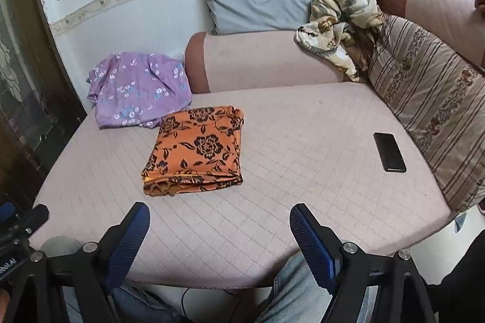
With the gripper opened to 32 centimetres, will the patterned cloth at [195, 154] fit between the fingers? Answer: Yep.
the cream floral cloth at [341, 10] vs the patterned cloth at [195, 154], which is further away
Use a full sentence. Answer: Depth comparison of the cream floral cloth at [341, 10] and the patterned cloth at [195, 154]: the farther is the cream floral cloth.
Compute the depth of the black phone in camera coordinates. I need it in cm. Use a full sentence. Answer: The black phone has a depth from the camera of 43.8 centimetres.
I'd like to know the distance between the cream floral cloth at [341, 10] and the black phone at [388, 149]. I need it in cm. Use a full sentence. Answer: Measured point to point, the cream floral cloth at [341, 10] and the black phone at [388, 149] are 62.3 centimetres apart.
